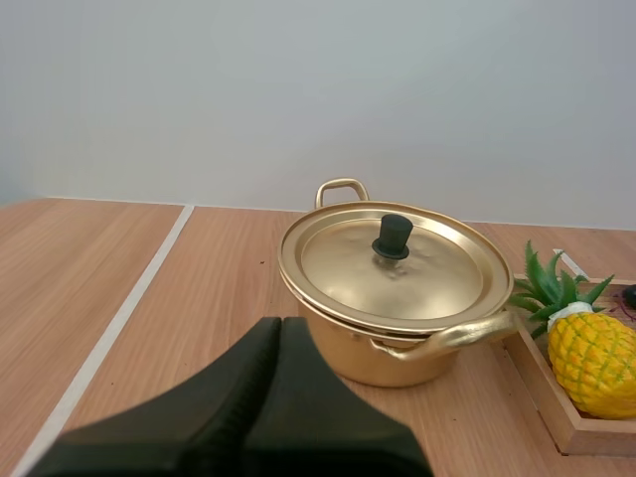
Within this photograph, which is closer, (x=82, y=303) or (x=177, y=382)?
(x=177, y=382)

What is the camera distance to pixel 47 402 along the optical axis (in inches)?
9.71

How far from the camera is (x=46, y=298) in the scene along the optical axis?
32.9 centimetres

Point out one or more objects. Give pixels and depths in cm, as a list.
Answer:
- gold pot (398, 342): 22.0 cm
- black knob (393, 237): 27.2 cm
- yellow toy pineapple (590, 352): 23.6 cm

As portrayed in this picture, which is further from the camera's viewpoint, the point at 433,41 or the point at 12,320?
the point at 433,41

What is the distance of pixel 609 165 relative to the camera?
466 millimetres

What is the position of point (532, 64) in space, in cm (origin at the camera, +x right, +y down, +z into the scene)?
(21.9, -18.4, 40.5)

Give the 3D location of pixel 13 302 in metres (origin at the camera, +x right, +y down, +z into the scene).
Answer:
(-0.262, 0.055, 0.321)

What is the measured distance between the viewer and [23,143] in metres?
0.447

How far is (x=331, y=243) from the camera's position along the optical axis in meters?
0.295

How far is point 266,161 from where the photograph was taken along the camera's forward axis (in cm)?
46.2

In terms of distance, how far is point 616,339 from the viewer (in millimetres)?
235

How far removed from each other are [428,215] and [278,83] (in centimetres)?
21.4

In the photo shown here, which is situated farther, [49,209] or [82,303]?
[49,209]

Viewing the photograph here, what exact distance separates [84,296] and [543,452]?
36.9 cm

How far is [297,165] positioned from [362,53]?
0.469ft

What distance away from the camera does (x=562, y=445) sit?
238 mm

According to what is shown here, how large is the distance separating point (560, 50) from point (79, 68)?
0.506 metres
